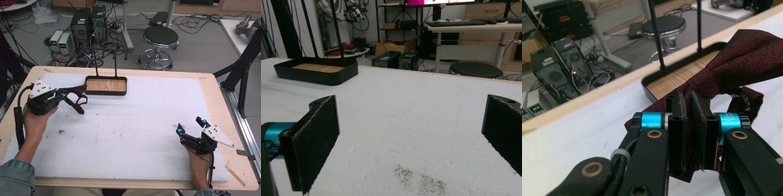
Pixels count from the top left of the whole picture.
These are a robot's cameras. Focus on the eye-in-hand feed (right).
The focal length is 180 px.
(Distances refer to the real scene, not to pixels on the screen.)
Operator: Between point 598,150 and point 605,119, how far is it?
Robot: 6.1 centimetres
Operator: I need the depth offset of point 543,21 relative to point 735,136, please.
Robot: 222.8 centimetres
Operator: Is it the case that point 535,24 lies farther from the camera than point 542,62? Write 1 for yes and 0 for no.
Robot: 1
Operator: From the camera's viewpoint, is point 598,150 closer in than point 705,179? Write 1 for yes and 0 for no.
Robot: 0
Operator: How far from the camera would you say point 605,119 is?
Robot: 31.5 centimetres
